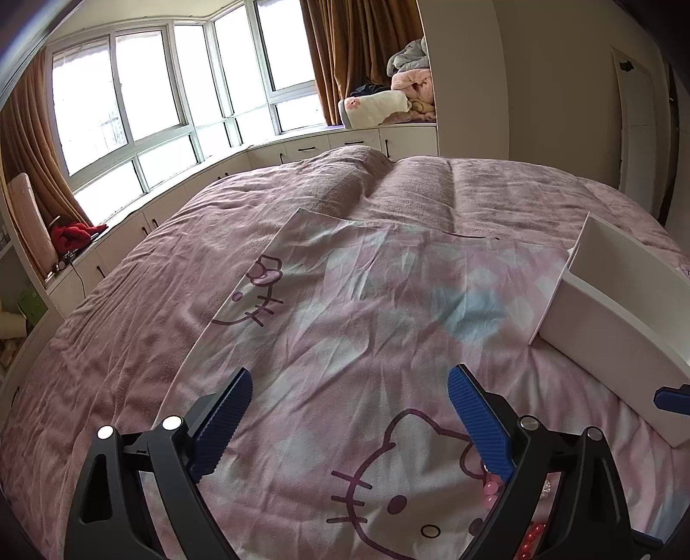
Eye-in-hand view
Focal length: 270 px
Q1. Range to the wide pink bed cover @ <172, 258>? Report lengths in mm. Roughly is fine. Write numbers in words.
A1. Five hundred forty-five millimetres.

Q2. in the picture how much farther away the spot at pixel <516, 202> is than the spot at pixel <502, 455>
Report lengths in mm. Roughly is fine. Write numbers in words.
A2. Four hundred fourteen millimetres.

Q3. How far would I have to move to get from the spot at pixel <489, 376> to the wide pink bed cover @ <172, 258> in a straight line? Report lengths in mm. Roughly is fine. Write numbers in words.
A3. Six hundred seventy-five millimetres.

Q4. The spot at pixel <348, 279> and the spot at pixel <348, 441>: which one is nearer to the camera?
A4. The spot at pixel <348, 441>.

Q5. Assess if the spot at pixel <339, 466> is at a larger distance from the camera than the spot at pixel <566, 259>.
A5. Nope.

